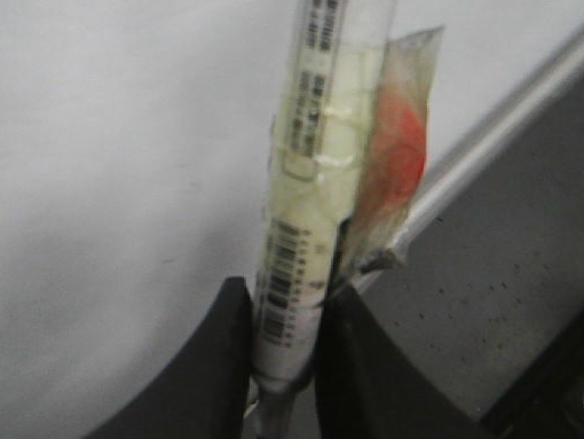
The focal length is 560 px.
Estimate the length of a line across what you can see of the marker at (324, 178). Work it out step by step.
Real size ≈ 1.4 cm
Edges: (271, 169), (358, 184)
Size in pixels = sqrt((358 - 271)^2 + (184 - 169)^2) = 88 px
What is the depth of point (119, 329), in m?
0.185
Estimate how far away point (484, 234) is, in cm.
106.0
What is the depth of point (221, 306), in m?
0.097
